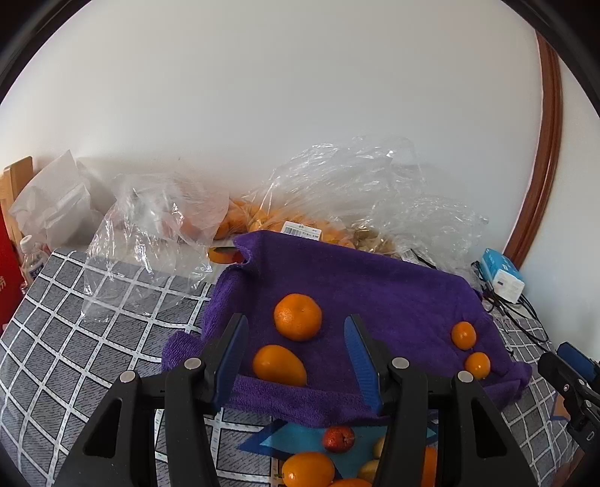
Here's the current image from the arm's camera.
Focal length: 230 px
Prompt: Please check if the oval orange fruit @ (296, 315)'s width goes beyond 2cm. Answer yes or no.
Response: Yes.

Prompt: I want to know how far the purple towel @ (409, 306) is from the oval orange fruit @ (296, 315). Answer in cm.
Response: 16.7

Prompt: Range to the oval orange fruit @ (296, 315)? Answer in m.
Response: 0.187

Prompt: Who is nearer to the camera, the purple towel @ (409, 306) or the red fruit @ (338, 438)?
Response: red fruit

